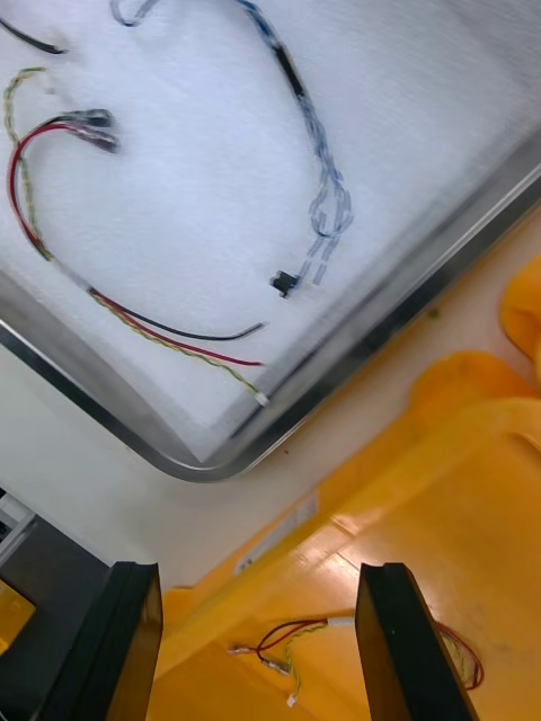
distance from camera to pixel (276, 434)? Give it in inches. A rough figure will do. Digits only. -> 8
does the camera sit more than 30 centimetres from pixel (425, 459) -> No
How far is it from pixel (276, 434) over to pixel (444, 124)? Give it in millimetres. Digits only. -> 151
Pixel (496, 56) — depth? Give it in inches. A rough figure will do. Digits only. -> 7
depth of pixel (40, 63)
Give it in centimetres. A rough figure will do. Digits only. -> 19
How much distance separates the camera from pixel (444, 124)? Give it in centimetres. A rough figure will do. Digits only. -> 18
